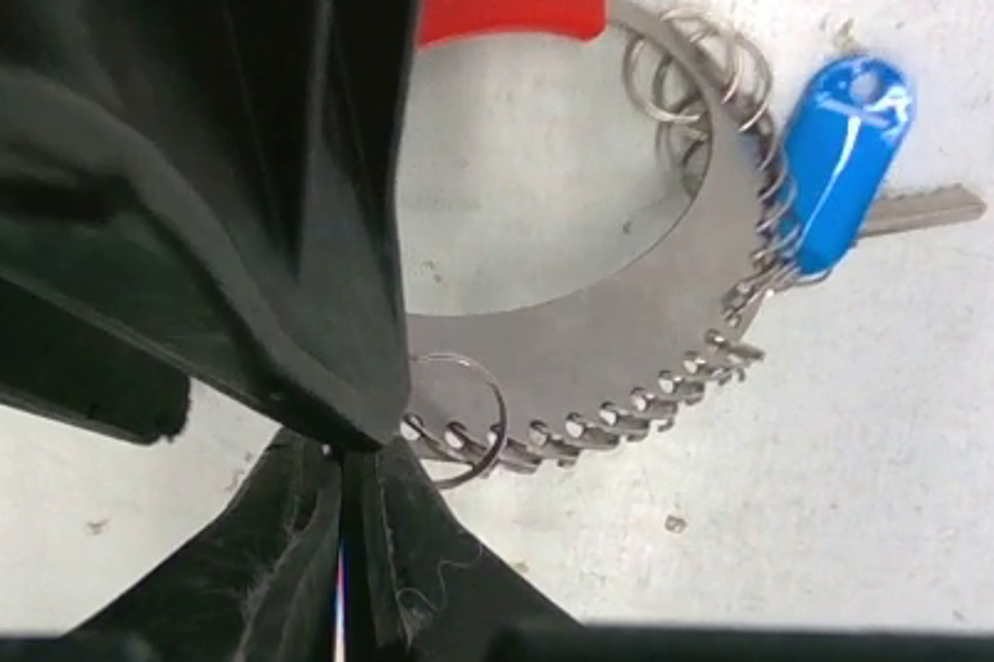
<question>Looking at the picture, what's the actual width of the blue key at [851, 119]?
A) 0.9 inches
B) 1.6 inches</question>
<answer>A</answer>
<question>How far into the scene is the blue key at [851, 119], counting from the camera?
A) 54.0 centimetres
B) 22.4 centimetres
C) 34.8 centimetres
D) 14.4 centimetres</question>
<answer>B</answer>
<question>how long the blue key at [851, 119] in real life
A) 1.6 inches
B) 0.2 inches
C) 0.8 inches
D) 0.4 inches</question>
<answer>A</answer>
